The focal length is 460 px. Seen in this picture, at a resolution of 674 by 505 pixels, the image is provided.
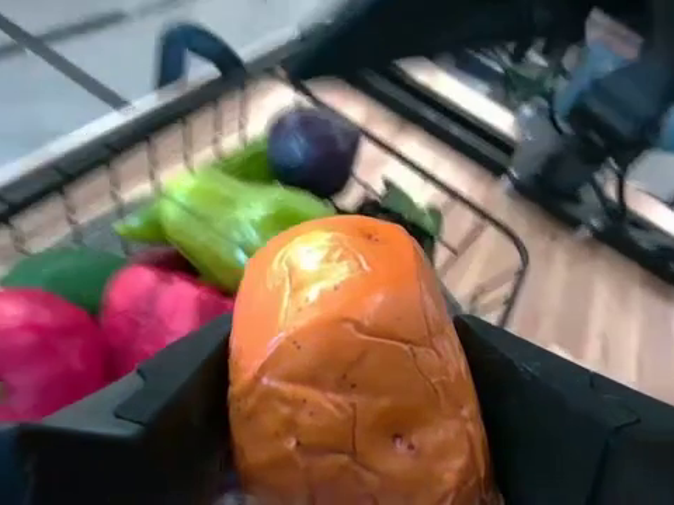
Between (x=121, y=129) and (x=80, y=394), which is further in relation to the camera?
(x=121, y=129)

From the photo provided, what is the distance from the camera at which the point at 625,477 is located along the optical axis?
60 mm

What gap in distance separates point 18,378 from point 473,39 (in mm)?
176

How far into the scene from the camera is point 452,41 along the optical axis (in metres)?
0.135

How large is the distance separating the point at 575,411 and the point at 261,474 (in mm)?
50

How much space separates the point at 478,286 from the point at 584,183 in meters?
0.222

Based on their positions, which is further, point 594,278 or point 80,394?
point 594,278

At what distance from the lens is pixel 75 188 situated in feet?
1.152

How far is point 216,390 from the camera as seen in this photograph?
85mm

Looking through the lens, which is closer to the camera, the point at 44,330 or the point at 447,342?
the point at 447,342

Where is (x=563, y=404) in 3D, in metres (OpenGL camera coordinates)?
(0.035, -0.023, -0.071)

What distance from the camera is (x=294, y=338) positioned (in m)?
0.074

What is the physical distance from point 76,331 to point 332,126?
183mm

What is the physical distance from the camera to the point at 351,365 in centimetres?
7.3

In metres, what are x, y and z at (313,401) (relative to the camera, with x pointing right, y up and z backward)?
(-0.004, -0.024, -0.073)

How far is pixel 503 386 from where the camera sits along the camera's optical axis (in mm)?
87

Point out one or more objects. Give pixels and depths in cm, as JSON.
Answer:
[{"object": "dark purple fruit", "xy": [312, 147], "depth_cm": 26.7}, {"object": "lumpy orange vegetable", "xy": [347, 359], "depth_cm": 7.3}]

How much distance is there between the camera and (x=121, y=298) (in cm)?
18.5
